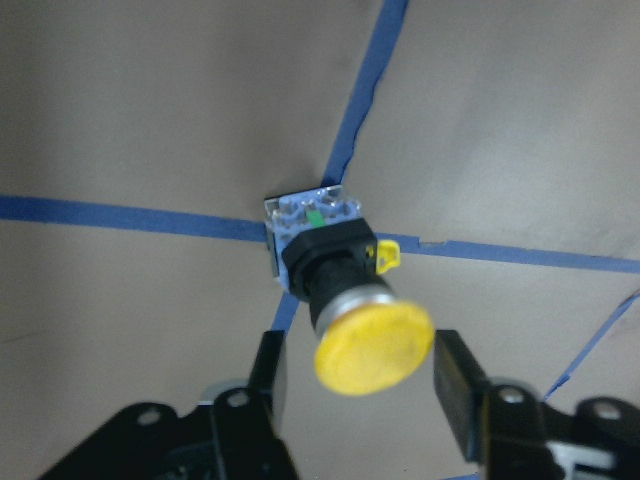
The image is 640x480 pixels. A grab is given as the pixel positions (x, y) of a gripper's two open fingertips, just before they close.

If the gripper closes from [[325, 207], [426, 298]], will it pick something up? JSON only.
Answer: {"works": true}

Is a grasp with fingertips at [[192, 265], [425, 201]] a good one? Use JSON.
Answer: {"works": false, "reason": "slips"}

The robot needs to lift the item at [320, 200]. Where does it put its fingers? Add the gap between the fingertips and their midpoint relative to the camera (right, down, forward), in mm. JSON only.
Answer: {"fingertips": [[266, 328], [424, 250]], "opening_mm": 59, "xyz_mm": [6, 17, 157]}

